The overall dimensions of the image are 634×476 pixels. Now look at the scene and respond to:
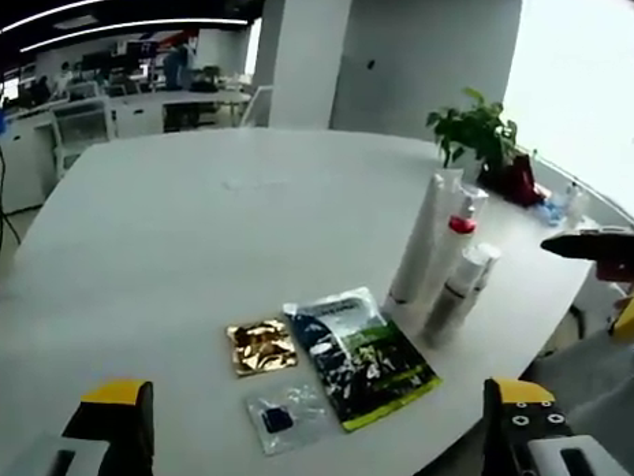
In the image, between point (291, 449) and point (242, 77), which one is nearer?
point (291, 449)

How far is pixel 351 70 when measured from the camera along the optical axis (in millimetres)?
3275

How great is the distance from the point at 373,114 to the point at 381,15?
4.364ft

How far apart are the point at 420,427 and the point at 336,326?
142mm

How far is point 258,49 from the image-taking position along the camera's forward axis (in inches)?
103.91

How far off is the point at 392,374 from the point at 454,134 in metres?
0.95

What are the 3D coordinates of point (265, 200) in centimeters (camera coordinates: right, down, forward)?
(-9.9, -7.3, 55.3)

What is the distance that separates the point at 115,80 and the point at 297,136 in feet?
12.40

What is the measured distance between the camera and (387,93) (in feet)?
9.73

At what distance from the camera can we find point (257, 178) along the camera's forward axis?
645 millimetres

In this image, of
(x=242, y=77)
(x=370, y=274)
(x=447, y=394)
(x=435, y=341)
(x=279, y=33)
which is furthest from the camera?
(x=242, y=77)

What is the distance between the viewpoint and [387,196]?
2.191ft

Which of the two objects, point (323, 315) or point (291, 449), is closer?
point (291, 449)

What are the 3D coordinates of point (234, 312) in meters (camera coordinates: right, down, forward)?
(-0.092, 0.082, 0.306)

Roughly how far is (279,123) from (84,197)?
102.44 inches

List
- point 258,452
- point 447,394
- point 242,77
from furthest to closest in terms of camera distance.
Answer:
1. point 242,77
2. point 447,394
3. point 258,452

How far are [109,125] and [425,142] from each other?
75.89 inches

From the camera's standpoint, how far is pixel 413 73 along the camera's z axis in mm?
2612

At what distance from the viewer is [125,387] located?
82mm

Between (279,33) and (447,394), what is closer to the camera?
(447,394)

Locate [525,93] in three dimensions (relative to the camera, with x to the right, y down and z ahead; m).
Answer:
(1.749, -1.246, 1.743)

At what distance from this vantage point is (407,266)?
292mm

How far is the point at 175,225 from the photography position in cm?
43.7
